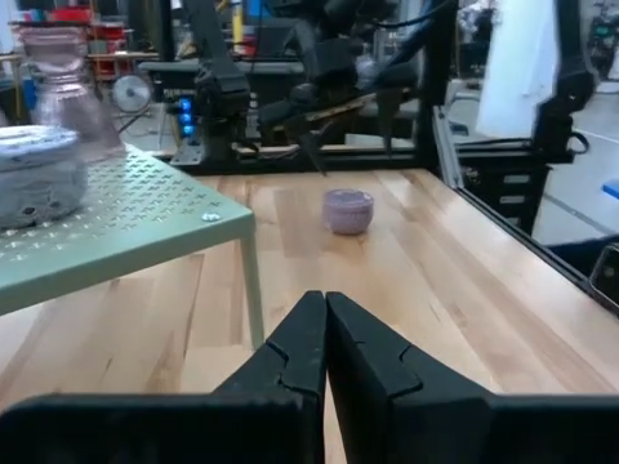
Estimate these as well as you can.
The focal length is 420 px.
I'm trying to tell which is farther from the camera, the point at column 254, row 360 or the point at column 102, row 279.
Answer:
point at column 102, row 279
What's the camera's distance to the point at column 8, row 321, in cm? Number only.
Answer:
33.2
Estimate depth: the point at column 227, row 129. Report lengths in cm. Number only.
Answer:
68.0
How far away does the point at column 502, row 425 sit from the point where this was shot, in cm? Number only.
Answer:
3.6
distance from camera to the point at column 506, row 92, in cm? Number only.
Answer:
374.6
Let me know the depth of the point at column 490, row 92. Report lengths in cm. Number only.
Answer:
378.7
